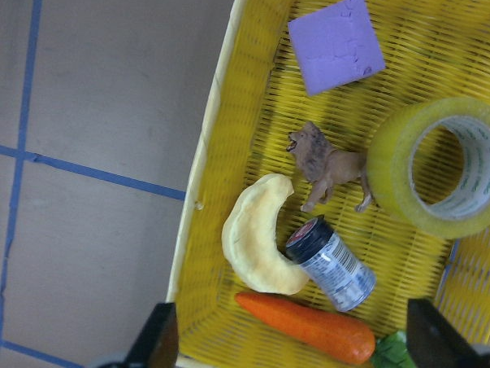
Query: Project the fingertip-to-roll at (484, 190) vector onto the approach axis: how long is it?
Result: Along the tool axis, the roll sits beyond the tool tip by 156 millimeters.
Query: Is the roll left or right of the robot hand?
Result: The roll is positioned to the gripper's right.
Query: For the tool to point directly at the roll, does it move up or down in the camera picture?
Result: To line up on the roll, the camera view shows the gripper should go up.
